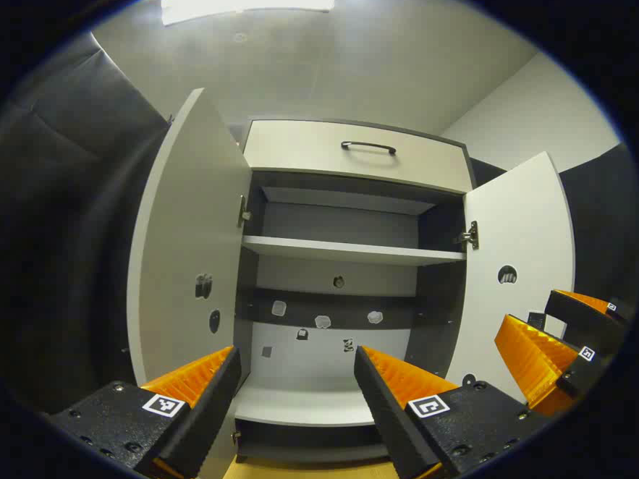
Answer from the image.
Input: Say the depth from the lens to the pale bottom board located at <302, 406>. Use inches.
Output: Approx. 17.5 inches
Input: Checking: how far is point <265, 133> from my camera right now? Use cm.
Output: Approx. 42.4 centimetres
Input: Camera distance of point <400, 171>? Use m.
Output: Approx. 0.417 metres
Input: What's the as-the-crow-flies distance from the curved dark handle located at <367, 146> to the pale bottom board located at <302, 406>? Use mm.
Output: Approx. 704 millimetres
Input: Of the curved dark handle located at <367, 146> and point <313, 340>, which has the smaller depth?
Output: The curved dark handle located at <367, 146>
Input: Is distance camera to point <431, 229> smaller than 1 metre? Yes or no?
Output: Yes
